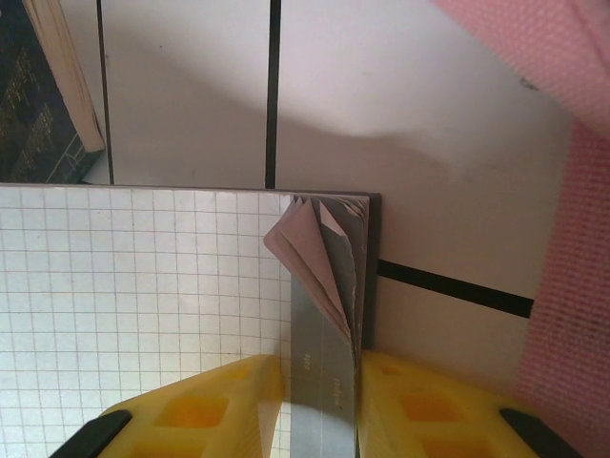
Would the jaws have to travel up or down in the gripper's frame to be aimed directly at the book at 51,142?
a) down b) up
b
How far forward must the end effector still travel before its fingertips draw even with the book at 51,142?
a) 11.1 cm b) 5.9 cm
a
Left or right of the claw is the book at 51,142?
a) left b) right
a
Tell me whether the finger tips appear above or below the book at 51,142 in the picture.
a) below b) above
a
